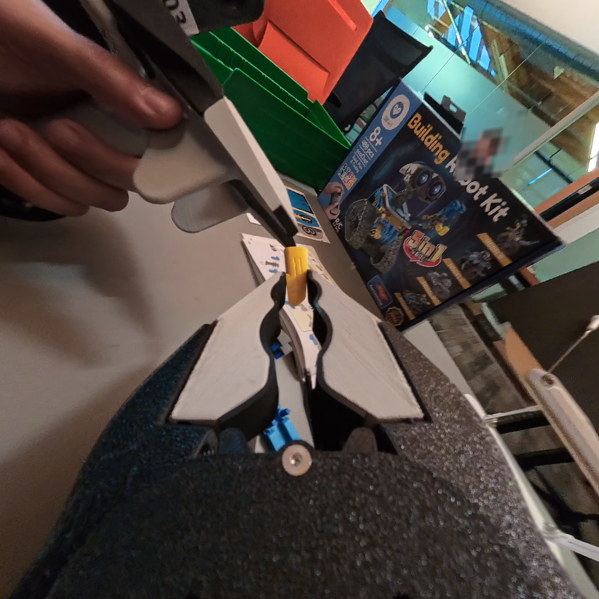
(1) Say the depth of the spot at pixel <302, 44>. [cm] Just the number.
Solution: 50
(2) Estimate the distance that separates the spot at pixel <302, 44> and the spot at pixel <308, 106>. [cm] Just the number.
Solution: 11
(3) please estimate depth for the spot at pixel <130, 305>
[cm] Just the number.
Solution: 18
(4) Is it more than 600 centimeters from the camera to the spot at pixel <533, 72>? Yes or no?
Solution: no
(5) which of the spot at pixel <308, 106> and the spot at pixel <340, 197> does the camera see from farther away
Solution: spot at pixel <308, 106>
